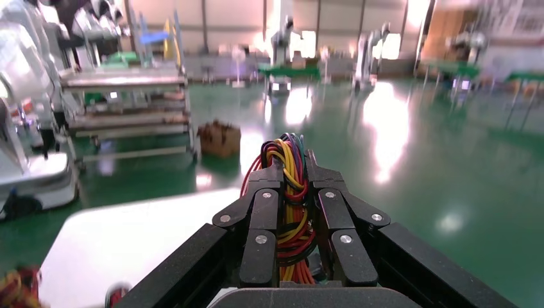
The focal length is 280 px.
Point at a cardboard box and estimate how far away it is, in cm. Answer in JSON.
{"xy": [220, 135], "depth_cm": 292.2}
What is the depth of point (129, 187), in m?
2.482
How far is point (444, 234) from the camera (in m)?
2.099
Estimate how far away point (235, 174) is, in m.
2.788
